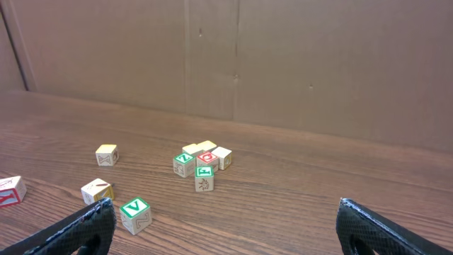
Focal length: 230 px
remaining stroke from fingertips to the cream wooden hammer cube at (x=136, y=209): 6.2 in.
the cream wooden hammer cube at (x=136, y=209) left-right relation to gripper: Left.
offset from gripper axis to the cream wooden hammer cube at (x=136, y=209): Left: 4.7 in, then down: 6.1 in.
